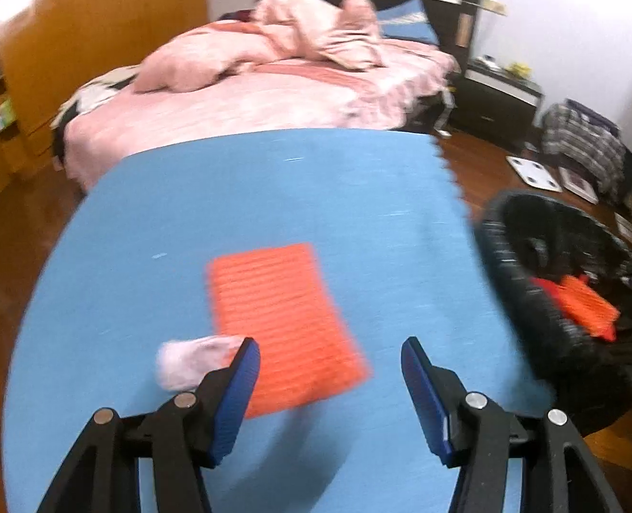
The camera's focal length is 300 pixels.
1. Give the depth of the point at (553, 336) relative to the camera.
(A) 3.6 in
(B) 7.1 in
B
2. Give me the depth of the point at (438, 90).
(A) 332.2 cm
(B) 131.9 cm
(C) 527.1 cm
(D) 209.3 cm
B
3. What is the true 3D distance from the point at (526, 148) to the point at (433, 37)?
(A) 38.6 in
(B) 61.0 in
A
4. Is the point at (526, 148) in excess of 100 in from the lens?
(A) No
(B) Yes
A
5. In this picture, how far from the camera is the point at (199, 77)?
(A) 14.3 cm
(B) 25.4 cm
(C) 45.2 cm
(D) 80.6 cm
D
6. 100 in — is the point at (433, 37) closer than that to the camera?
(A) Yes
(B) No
A
